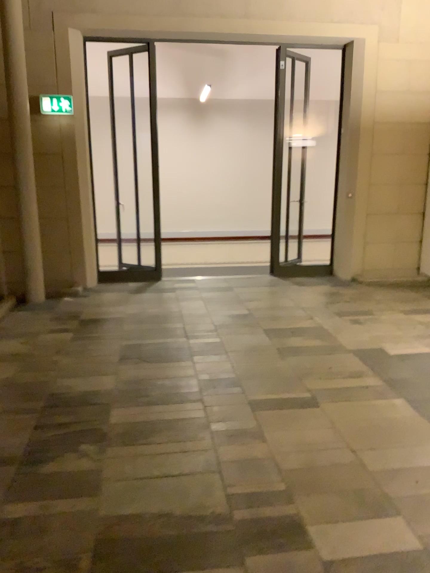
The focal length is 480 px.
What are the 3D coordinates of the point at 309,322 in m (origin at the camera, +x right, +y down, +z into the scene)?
(0.97, 0.43, 4.89)

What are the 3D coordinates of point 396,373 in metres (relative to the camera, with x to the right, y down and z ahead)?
(1.40, 0.72, 3.68)

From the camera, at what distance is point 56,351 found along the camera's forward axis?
13.3 feet

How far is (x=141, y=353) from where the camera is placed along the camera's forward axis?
402 centimetres

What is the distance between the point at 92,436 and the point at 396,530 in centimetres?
166

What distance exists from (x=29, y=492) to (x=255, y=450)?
3.85 ft

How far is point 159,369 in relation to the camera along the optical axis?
3715 mm

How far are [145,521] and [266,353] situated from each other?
2121mm

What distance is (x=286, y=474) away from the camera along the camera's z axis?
8.02 ft

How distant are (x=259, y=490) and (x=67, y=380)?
69.7 inches

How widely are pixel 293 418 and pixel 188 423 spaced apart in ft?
2.16

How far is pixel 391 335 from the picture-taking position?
177 inches

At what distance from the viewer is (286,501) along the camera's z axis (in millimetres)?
2250

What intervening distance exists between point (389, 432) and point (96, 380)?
79.5 inches

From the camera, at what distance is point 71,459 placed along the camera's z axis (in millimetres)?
2566

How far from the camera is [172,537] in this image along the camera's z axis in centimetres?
203

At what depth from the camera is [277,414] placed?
305 cm

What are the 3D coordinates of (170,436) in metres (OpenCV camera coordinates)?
(-0.25, 0.91, 2.79)
